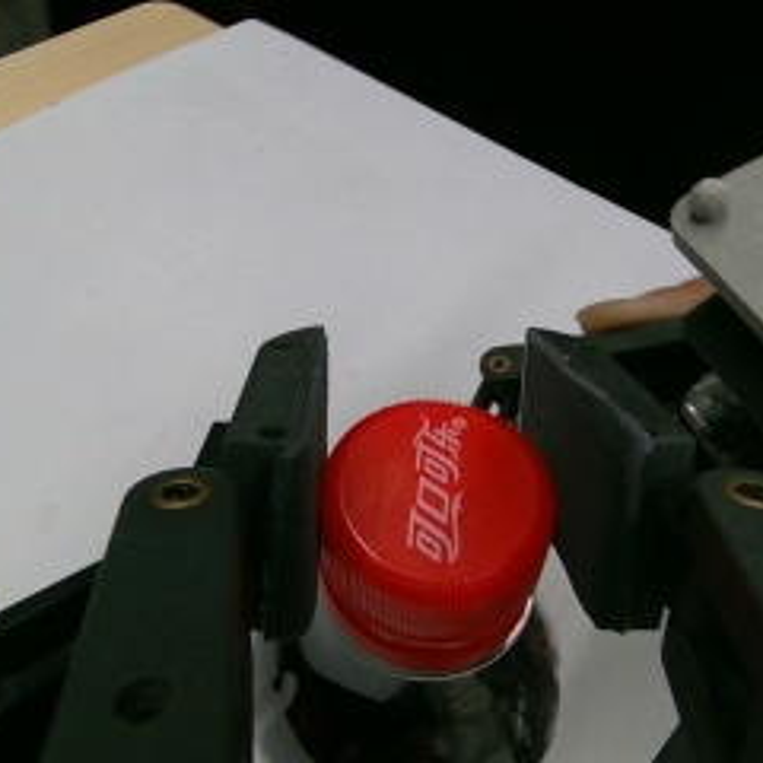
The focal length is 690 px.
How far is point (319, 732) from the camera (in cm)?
12.1
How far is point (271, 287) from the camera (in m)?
0.369
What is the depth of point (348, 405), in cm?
33.5
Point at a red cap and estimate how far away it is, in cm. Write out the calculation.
Location: (437, 529)
Edges: (438, 402), (438, 675)
Span in pixels = 675 − 402 = 273 px
Physical span ≈ 3.7 cm
Distance from the camera = focal length × physical span / span in pixels = 690 × 3.7 / 273 = 9.4 cm
